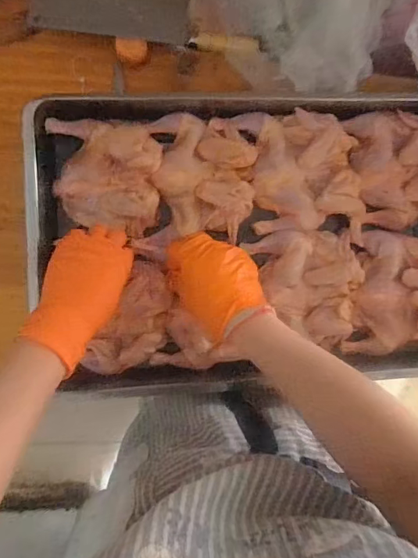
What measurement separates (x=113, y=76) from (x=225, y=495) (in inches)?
22.81

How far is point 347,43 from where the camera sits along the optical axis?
525mm

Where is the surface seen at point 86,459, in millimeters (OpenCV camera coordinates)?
(-404, 596, 1476)

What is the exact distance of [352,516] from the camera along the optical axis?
1.241ft

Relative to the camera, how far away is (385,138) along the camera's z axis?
0.577 meters

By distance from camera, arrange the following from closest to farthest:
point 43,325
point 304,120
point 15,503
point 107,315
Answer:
point 43,325
point 107,315
point 304,120
point 15,503

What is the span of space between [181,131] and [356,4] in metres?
0.273

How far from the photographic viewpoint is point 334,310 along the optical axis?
59.1cm

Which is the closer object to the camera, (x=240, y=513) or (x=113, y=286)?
(x=240, y=513)

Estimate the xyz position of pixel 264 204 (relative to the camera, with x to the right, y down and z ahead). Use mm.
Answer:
(80, -107, 600)

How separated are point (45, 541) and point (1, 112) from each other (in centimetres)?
112.1

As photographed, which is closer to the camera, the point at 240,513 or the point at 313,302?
the point at 240,513

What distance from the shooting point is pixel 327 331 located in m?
0.597

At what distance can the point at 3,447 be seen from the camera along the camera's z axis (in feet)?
1.173

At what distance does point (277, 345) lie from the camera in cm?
44.1

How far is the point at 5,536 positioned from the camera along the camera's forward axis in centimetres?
115.7

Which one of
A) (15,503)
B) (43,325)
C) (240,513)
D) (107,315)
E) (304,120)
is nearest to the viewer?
(240,513)

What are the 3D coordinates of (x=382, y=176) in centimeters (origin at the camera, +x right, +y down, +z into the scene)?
(24.3, -14.3, 58.4)

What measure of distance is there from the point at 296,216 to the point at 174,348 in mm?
248

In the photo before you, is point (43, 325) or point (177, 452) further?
point (177, 452)

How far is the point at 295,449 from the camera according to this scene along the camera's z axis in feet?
1.593

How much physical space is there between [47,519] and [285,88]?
128.0cm

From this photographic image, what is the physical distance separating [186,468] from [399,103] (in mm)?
531
